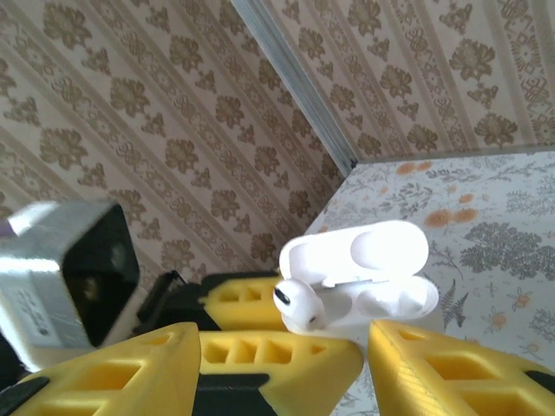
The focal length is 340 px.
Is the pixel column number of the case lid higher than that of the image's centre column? yes
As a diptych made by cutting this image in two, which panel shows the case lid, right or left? right
